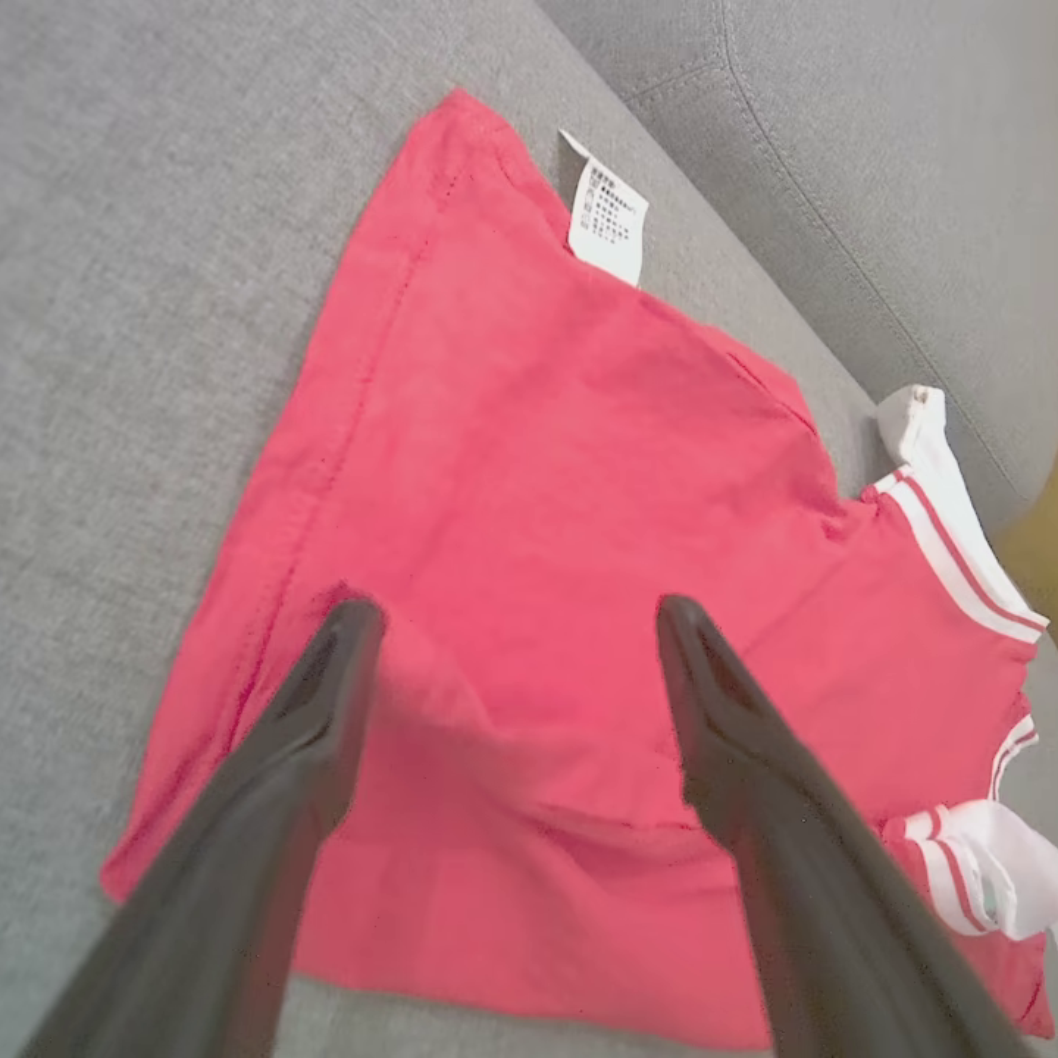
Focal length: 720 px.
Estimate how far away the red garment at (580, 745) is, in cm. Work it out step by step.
Real span ≈ 20.8 cm
Edges: (472, 1004), (747, 350)
Span in pixels = √((747 - 472)² + (1004 - 350)²) = 709 px
Depth = focal length × real span / span in pixels = 720 × 20.8 / 709 = 21.1 cm
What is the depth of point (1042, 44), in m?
0.56
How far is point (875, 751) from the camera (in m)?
0.29
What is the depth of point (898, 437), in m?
0.33
